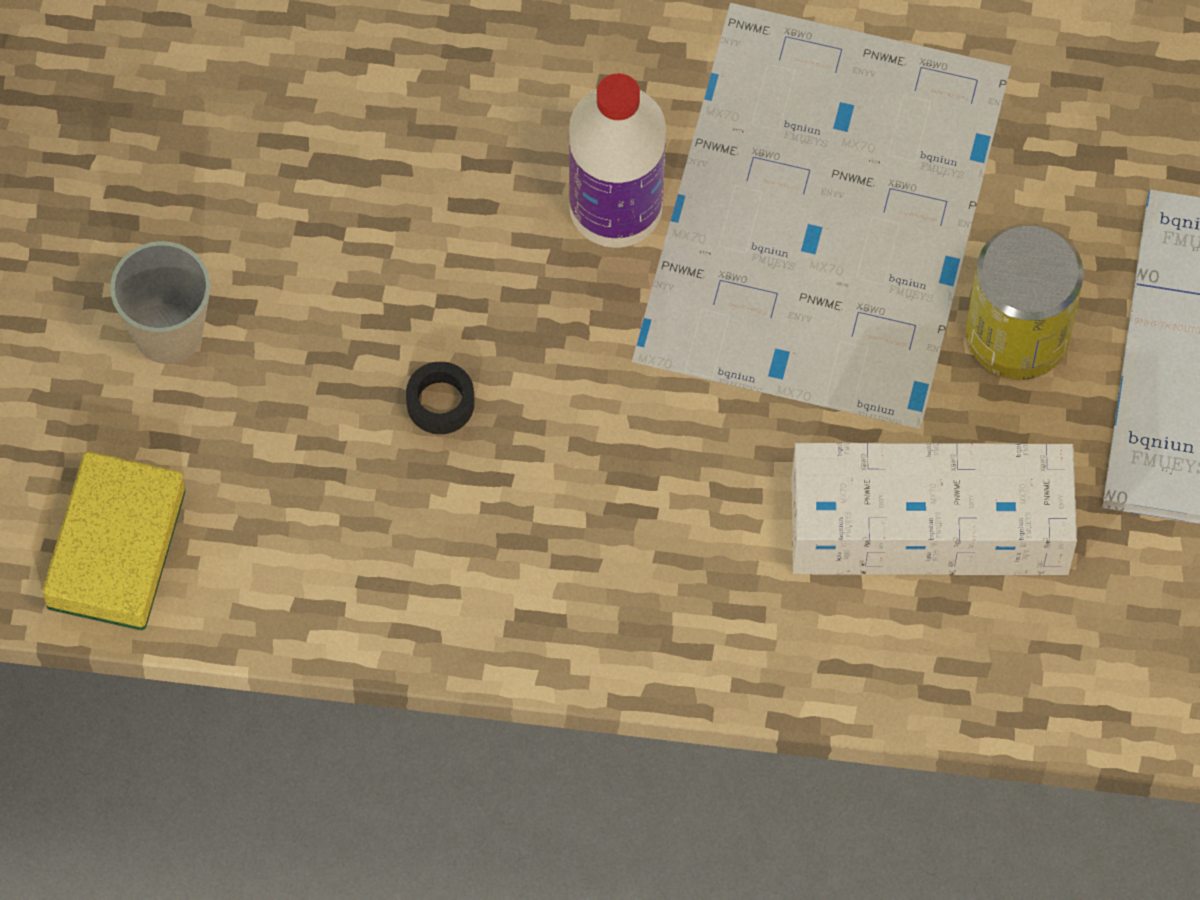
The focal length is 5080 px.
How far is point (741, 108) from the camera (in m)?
3.681
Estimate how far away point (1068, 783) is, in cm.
350.0
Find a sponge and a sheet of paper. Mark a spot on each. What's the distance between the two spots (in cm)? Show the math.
Sponge: at (114, 541), depth: about 351.1 cm
Sheet of paper: at (823, 215), depth: about 364.8 cm
Gap across the image: about 54.7 cm
Depth gap = 364.8 - 351.1 = 13.7 cm
Straight-line distance = sqrt(gap across the image^2 + depth gap^2) = sqrt(54.7^2 + 13.7^2) = 56.4 cm
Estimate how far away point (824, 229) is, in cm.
364.3
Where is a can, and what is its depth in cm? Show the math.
Location: (1024, 301)
Edges: (972, 291), (1075, 311)
Size in the image = sqrt((1075 - 972)^2 + (311 - 291)^2) = 105 px
Physical size: about 7.2 cm
Depth = focal length * physical size / size in the image = 5080 * 7.2 / 105 = 348.3 cm
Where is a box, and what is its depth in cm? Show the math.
Location: (933, 509)
Edges: (792, 509), (1075, 509)
Size in the image = 1075 - 792 = 283 px
Physical size: about 19.4 cm
Depth = focal length * physical size / size in the image = 5080 * 19.4 / 283 = 348.2 cm
